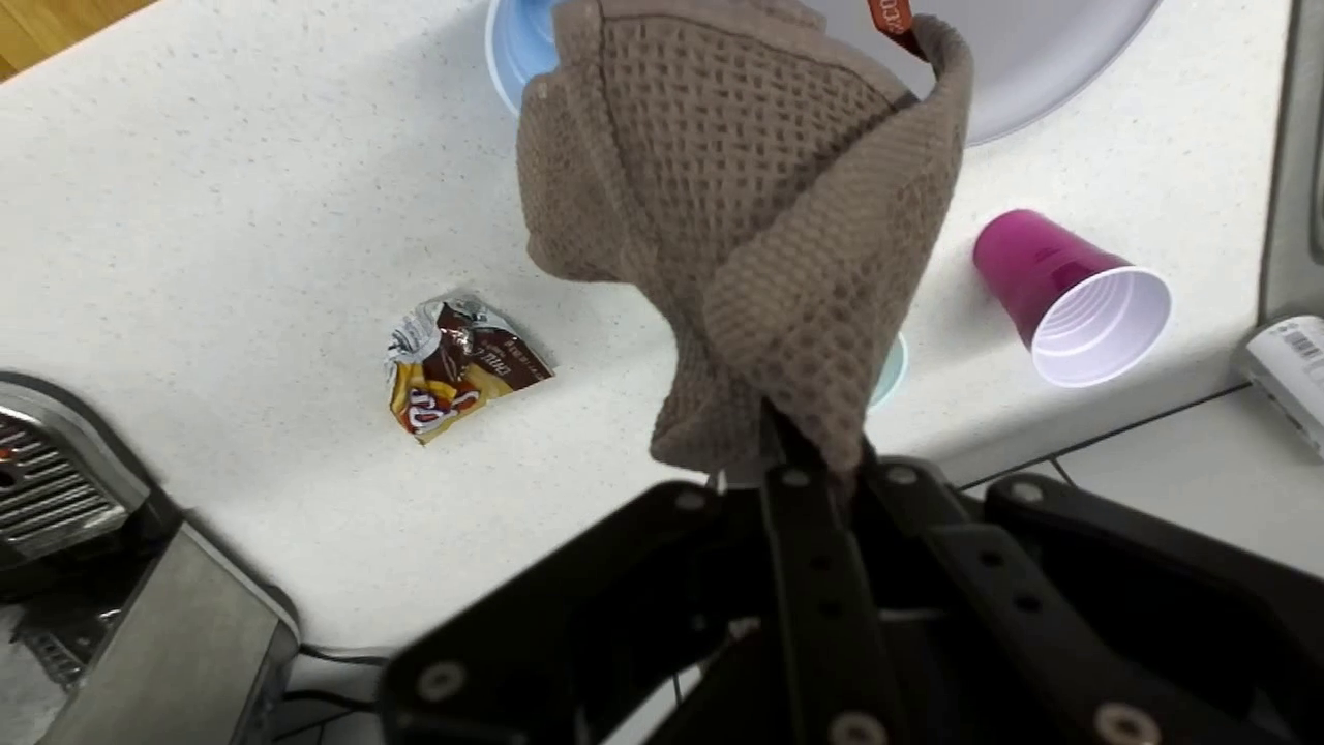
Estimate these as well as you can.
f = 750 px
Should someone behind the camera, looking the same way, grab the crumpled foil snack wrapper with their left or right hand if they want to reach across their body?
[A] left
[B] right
B
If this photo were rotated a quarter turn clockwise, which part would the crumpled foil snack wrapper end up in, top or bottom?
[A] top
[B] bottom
A
